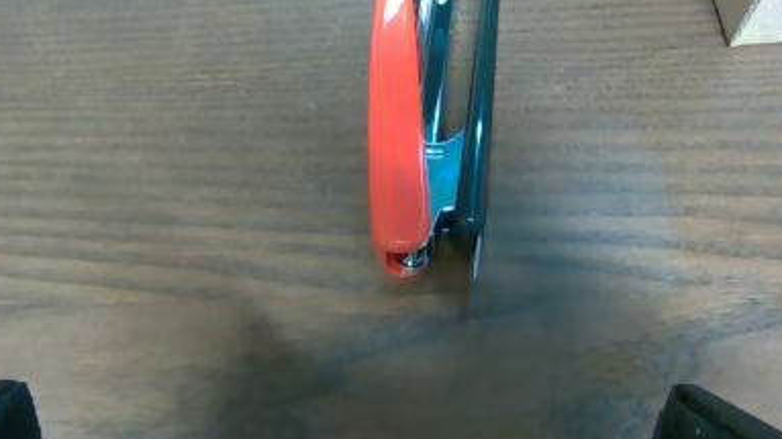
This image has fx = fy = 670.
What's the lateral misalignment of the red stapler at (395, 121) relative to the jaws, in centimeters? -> 1.6 to the right
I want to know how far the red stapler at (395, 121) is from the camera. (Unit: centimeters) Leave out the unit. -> 17.9
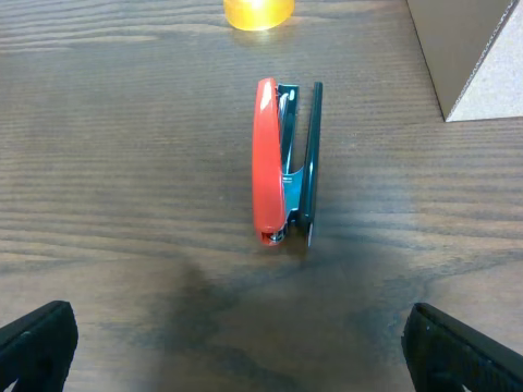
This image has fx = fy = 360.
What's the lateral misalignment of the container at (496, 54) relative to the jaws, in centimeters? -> 11.8 to the right
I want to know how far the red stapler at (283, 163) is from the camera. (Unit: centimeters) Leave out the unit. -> 19.0
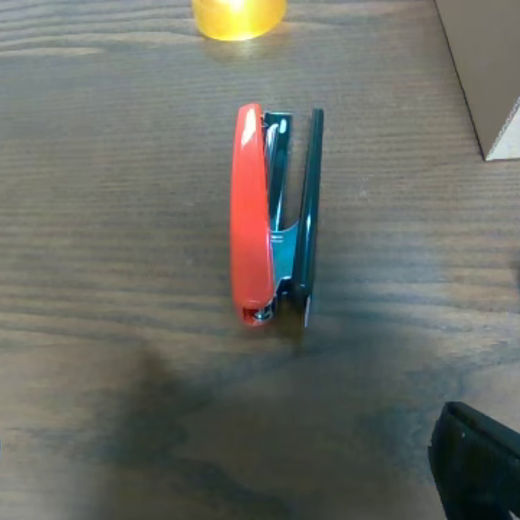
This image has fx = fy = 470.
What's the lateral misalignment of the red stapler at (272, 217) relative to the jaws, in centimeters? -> 2.6 to the right
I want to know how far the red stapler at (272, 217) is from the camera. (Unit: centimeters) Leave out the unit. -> 19.0
